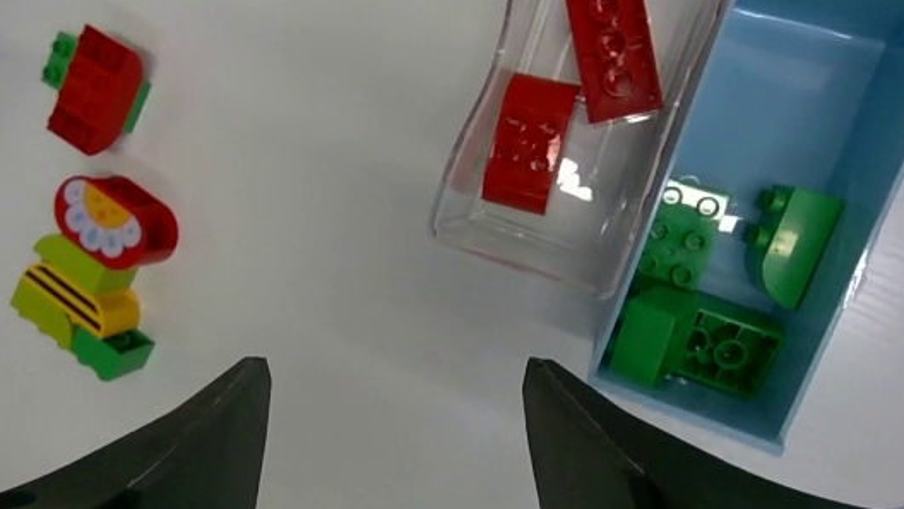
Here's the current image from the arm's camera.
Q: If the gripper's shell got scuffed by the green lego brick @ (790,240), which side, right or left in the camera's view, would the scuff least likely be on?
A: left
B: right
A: A
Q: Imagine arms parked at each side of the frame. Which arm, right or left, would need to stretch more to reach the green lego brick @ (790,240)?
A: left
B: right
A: A
